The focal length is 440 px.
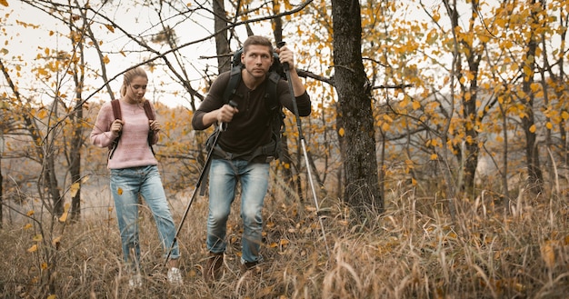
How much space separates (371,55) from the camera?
27.8ft

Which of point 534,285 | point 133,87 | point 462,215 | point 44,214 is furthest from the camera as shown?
point 44,214

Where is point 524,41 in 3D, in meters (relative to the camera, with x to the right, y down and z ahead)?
(3.99, -1.79, 7.33)

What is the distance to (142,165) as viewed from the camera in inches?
160

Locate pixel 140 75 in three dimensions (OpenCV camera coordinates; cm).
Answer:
(-134, -69, 412)

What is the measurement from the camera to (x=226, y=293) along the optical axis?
3262 millimetres

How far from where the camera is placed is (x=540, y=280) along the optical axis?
7.63 feet

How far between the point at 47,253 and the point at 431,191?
7.09 m

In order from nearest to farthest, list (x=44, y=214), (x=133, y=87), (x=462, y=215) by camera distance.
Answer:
(x=462, y=215)
(x=133, y=87)
(x=44, y=214)

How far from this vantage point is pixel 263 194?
12.0 feet

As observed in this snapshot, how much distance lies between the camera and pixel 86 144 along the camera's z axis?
1228 cm

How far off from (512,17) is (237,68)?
433 cm

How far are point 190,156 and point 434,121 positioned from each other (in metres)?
5.26

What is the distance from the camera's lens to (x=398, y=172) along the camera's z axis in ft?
24.2

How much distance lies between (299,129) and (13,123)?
8.93 m

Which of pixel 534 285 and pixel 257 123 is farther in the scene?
pixel 257 123

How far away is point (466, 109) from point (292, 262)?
8.08 metres

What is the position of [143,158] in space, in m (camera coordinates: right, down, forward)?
(-1.31, 0.08, 4.09)

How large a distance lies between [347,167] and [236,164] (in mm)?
1163

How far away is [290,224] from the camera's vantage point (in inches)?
186

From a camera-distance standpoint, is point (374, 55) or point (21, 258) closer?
point (21, 258)

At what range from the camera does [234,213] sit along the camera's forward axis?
556 centimetres
